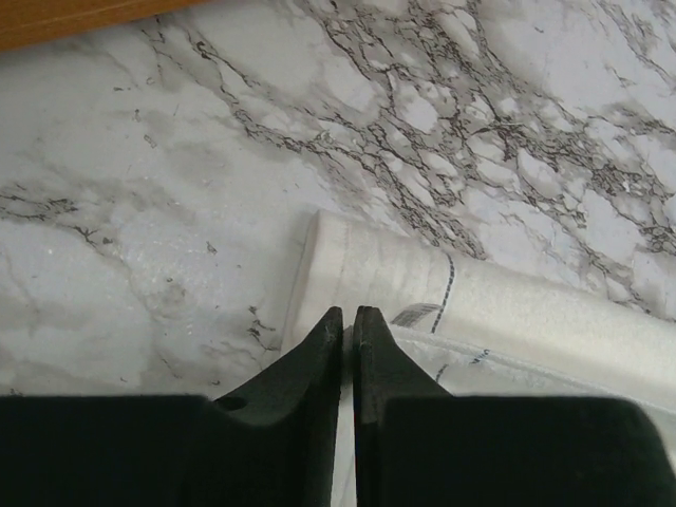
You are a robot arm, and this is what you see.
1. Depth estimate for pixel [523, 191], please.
Looks like 27.9 centimeters.
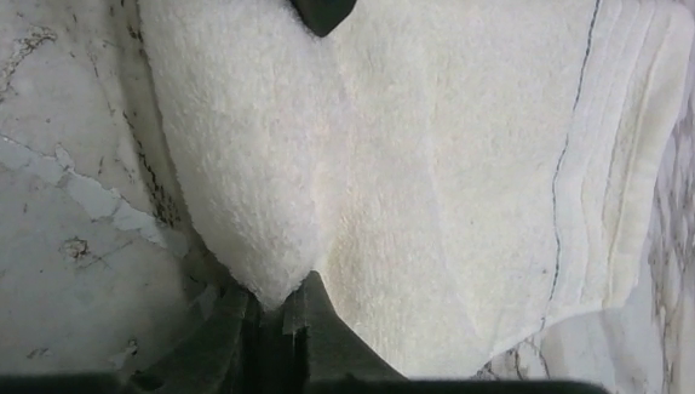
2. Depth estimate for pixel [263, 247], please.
Looks like 12.8 centimeters.
